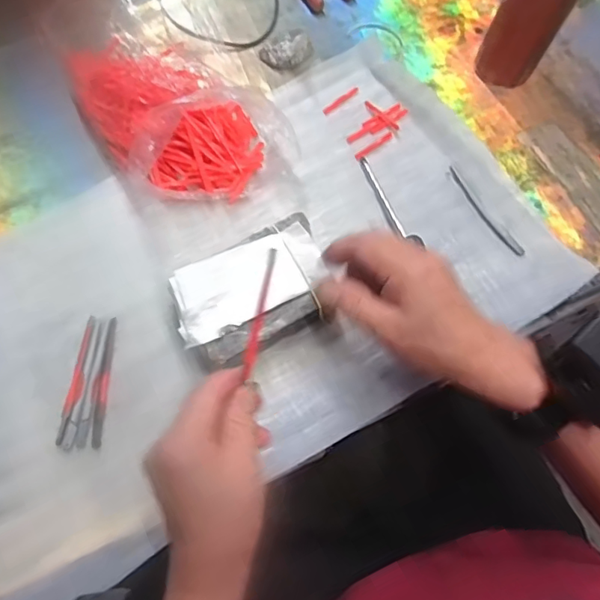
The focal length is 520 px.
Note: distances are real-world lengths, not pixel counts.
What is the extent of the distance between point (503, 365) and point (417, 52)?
385 millimetres

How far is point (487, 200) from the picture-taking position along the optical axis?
48.7cm

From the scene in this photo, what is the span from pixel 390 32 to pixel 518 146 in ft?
0.598

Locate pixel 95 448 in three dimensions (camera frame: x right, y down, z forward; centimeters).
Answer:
(-15.8, 11.4, 39.5)

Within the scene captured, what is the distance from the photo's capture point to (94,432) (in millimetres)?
400

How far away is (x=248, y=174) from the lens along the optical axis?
47.7 centimetres

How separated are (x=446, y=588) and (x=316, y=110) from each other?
0.417m

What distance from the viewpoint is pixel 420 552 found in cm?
43.7

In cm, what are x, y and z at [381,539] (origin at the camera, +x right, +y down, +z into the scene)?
(6.5, 19.5, 44.4)

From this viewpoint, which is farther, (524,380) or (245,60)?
(245,60)

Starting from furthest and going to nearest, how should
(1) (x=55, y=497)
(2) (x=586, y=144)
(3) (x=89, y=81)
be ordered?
(2) (x=586, y=144) > (3) (x=89, y=81) > (1) (x=55, y=497)

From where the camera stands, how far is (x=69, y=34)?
0.528m

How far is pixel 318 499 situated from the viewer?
0.455 meters

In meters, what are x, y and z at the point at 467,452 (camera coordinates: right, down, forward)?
(0.129, 0.118, 0.425)

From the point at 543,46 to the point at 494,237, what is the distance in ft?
0.631

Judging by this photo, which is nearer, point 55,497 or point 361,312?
point 361,312

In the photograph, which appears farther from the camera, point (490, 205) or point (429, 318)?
point (490, 205)

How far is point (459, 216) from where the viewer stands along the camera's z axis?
481mm

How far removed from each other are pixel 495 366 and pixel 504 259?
186mm

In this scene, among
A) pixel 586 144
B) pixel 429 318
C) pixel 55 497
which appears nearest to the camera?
pixel 429 318

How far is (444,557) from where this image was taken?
40.6 cm

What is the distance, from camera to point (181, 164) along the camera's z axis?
461mm

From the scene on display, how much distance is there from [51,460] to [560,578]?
339 mm
